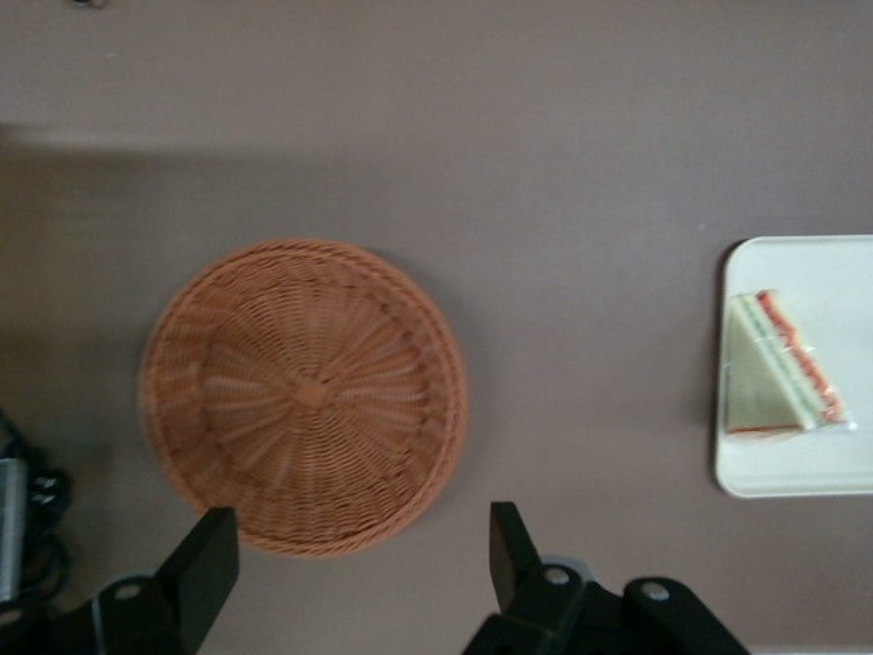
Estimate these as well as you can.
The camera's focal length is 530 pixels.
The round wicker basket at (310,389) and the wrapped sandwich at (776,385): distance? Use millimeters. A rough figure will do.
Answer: 465
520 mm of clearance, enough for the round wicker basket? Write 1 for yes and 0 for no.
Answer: 1
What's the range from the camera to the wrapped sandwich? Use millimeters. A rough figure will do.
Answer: 529
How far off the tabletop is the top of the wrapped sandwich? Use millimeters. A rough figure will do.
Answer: 84
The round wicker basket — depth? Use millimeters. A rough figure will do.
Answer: 514
